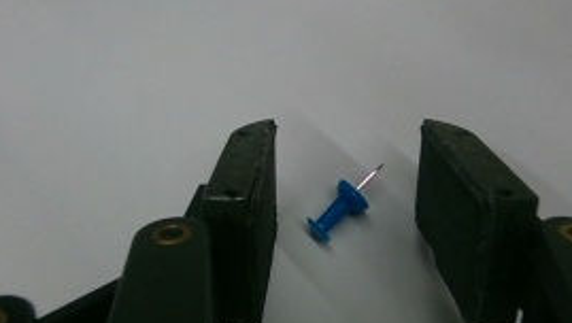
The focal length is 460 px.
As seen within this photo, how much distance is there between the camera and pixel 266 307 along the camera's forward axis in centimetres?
10.3

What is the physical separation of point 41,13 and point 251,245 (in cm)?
12.3

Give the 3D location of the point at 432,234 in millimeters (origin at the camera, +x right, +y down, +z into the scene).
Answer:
(28, 14, 89)

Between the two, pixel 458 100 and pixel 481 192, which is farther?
pixel 458 100

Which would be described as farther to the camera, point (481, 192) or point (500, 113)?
point (500, 113)

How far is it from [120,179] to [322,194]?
5.2 centimetres

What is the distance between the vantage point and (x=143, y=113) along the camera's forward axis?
128mm

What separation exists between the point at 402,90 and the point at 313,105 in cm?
2.5

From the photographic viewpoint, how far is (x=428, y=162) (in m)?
0.09

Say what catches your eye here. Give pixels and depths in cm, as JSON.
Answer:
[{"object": "blue pushpin", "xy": [341, 209], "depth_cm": 10.8}]

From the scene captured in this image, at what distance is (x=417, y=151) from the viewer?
114mm

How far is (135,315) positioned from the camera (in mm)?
53

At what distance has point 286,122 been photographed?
0.12 metres

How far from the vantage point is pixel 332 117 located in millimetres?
121

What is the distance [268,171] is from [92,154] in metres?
0.06

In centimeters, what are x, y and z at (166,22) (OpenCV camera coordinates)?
(-3.7, -4.3, 14.2)

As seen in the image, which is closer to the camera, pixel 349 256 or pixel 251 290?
pixel 251 290

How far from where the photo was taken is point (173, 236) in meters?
0.07
